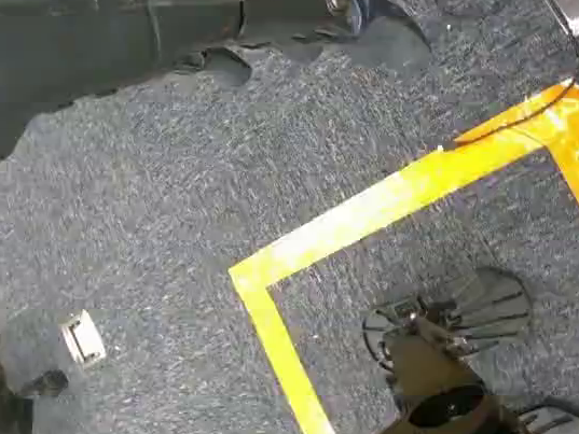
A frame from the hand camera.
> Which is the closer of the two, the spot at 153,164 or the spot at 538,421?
spot at 538,421
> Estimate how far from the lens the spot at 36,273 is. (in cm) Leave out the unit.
114
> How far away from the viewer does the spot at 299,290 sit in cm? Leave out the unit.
75
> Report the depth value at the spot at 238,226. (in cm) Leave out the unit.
81
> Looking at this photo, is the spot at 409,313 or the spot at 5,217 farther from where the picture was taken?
spot at 5,217
